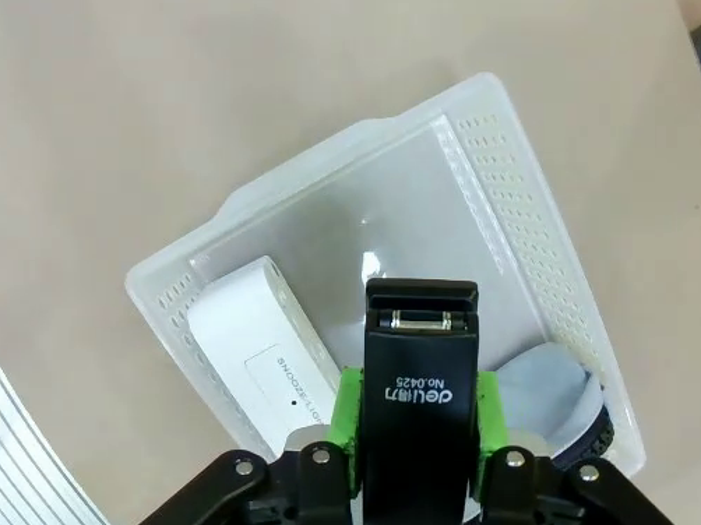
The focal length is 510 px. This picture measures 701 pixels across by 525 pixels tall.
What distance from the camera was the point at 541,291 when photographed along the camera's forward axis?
0.316 m

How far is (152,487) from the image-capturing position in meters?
0.345

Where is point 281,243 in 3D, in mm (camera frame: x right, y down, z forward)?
(-43, -12, 315)

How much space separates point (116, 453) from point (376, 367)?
31.4 cm

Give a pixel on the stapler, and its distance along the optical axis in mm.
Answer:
(419, 349), 112 mm

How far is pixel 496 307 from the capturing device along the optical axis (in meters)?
0.337

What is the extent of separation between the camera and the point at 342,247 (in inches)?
12.56

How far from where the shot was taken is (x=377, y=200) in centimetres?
31.5

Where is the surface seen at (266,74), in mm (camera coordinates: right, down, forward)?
(-53, -115, 294)

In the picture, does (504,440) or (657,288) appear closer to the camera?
(504,440)

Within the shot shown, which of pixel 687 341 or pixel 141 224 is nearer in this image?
pixel 141 224

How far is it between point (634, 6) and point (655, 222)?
0.169 metres

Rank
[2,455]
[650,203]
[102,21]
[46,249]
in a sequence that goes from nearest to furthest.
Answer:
[102,21], [46,249], [650,203], [2,455]

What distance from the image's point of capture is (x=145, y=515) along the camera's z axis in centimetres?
35.1

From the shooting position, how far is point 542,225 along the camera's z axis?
0.868ft

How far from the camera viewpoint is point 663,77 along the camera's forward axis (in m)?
0.316

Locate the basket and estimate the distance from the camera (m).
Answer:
[502,172], 0.276 m

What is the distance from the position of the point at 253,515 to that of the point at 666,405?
41.6cm

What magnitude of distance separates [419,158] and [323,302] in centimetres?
11.1
